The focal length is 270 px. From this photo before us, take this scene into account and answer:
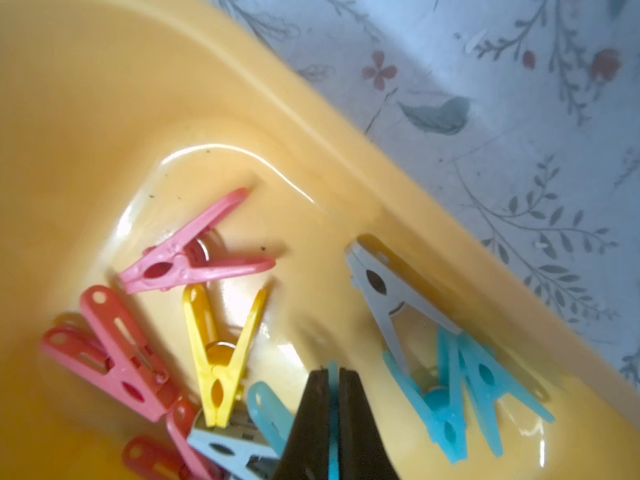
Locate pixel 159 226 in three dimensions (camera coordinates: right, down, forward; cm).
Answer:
(-6.4, -0.5, 11.1)

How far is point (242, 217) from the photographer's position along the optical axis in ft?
0.358

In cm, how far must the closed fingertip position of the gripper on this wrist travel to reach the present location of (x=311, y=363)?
2.7

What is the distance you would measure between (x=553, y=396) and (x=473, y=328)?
51 mm

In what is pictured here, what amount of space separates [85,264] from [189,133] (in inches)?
2.61

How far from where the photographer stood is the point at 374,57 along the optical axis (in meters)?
0.101

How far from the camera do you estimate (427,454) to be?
12.9cm

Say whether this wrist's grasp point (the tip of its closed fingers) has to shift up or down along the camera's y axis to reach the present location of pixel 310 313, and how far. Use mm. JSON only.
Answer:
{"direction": "up", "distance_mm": 20}

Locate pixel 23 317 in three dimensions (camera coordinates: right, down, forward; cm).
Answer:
(-11.5, 2.8, 11.0)

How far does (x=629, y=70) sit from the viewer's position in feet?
0.323

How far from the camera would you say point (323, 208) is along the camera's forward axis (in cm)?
10.7

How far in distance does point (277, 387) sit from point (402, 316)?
0.208ft

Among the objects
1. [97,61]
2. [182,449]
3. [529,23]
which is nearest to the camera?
[97,61]

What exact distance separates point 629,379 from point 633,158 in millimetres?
98

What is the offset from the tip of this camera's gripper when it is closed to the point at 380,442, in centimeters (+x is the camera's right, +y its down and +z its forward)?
(0.9, -0.4, -3.1)

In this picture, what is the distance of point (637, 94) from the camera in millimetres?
100

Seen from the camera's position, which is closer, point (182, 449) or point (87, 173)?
point (87, 173)

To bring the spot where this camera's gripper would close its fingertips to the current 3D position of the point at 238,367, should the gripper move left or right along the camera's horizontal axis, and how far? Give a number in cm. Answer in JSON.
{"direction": "left", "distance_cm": 3.7}

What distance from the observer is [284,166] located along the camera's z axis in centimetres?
10.4

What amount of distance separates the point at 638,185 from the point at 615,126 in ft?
0.087

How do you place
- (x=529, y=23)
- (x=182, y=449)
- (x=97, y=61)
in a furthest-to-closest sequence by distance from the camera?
(x=182, y=449) → (x=529, y=23) → (x=97, y=61)

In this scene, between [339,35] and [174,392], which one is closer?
[339,35]

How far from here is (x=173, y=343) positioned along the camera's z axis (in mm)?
120

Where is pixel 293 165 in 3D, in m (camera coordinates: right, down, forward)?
(-0.010, -0.027, 0.104)

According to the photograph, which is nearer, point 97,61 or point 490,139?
point 97,61

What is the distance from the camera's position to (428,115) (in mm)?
104

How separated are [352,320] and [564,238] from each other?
0.098 meters
